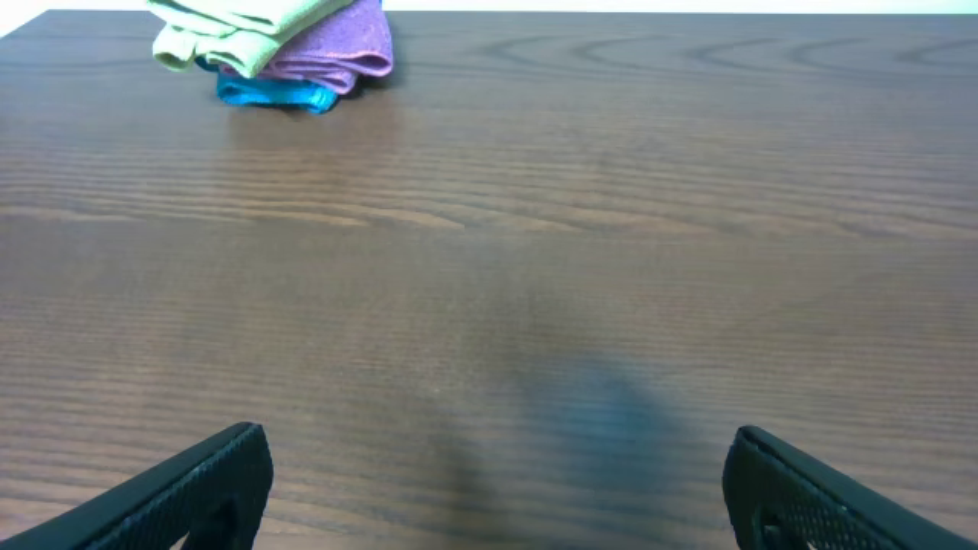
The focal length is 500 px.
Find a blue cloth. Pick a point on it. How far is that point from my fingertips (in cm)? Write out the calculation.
Where the fingertips would meet: at (487, 451), depth ≈ 9.5 cm
Blue cloth: at (277, 92), depth ≈ 39.8 cm
Ahead = object depth - fingertip depth = 39.8 - 9.5 = 30.3 cm
Right of the fingertips ≈ -17.3 cm
Down from the fingertips ≈ -18.2 cm
Distance = √(ahead² + right² + down²) = √(30.3² + (-17.3)² + (-18.2)²) = 39.4 cm
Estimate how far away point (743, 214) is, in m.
0.322
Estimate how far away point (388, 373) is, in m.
0.247
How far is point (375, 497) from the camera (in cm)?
20.8
